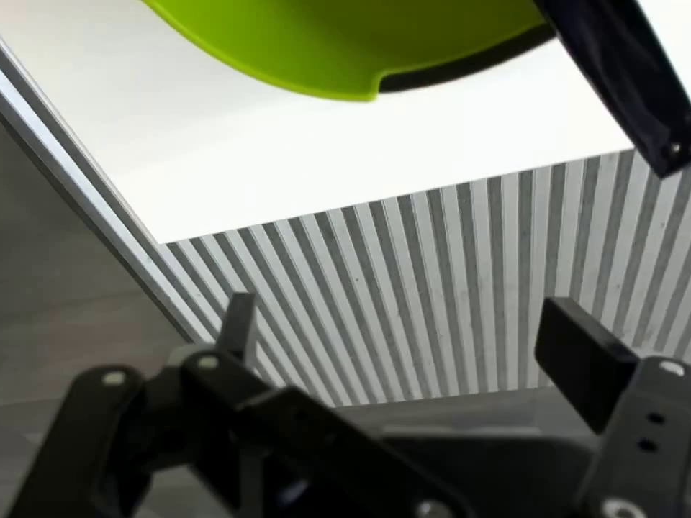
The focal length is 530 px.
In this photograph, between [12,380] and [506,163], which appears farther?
[12,380]

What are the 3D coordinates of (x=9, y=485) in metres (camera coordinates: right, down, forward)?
(-1.837, 1.246, 2.757)

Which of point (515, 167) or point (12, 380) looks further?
point (12, 380)

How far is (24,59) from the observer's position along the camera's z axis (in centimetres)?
25.5

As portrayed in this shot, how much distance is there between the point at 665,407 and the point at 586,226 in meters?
0.303

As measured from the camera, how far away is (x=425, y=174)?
32.9cm

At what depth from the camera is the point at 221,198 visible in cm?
33.4

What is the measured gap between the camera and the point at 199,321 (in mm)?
446

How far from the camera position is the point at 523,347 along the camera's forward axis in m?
0.493

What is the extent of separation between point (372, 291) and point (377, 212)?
8.8 centimetres

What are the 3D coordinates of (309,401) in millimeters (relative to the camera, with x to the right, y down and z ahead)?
(-7, 26, 95)

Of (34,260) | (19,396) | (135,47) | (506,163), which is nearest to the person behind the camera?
(135,47)

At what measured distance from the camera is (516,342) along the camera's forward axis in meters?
0.486

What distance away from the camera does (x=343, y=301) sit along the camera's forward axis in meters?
0.431

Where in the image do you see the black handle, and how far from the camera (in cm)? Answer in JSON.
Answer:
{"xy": [630, 83], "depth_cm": 16.3}

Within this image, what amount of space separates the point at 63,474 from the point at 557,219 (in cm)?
35.0

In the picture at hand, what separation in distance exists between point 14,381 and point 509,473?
7.733 ft

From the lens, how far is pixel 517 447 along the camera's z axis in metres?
0.095
